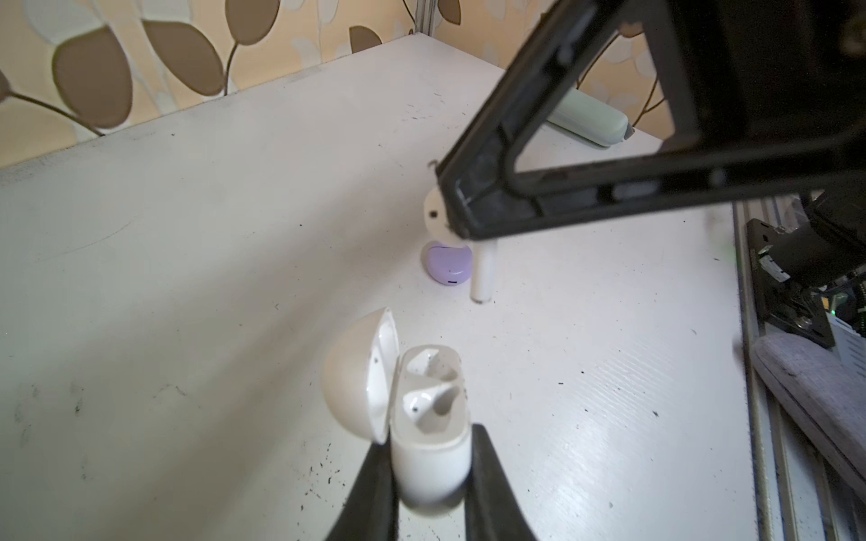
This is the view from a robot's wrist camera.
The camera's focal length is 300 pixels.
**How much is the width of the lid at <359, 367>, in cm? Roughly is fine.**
Looks like 2 cm.

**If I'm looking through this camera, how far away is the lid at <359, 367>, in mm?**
About 80 mm.

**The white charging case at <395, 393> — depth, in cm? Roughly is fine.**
Its depth is about 8 cm.

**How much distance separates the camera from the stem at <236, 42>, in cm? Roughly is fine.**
Close to 44 cm.

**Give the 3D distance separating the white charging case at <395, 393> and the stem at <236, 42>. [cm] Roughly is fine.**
57 cm or so.

